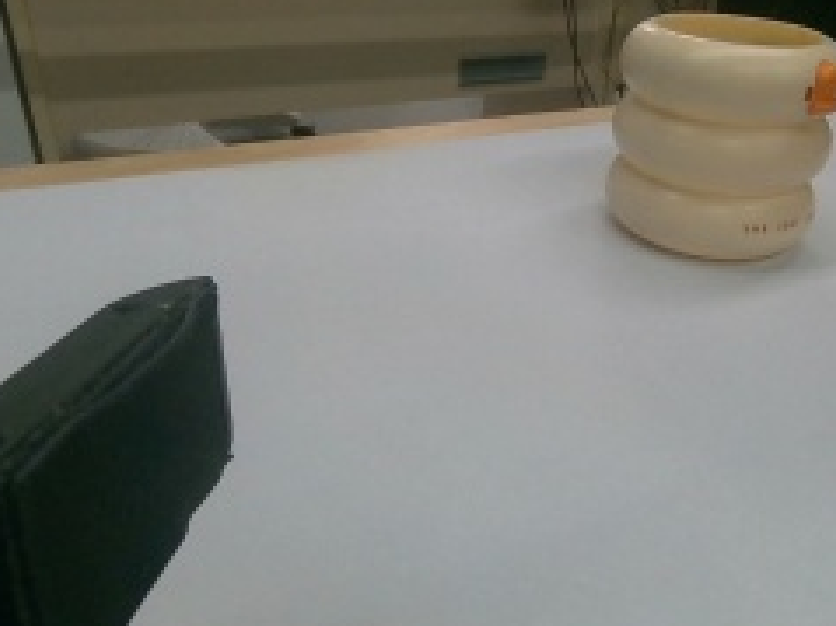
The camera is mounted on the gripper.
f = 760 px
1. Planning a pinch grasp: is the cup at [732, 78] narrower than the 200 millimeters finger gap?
Yes.
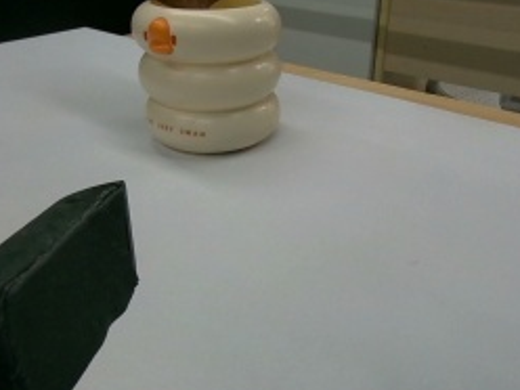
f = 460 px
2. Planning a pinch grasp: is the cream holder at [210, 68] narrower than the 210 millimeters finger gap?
Yes.
